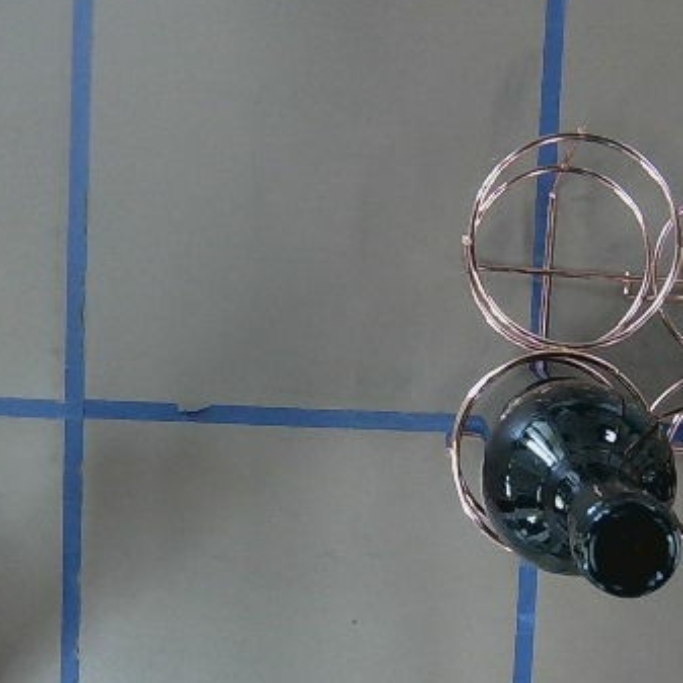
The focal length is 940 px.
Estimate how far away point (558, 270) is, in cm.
49.1
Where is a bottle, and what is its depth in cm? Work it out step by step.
Pixel: (578, 469)
Opposite edges: (483, 487), (673, 487)
Size in the image = 673 - 483 = 190 px
Physical size ≈ 6.8 cm
Depth = focal length · physical size / size in the image = 940 · 6.8 / 190 = 33.6 cm
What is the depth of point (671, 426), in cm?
49.1
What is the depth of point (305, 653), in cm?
50.9
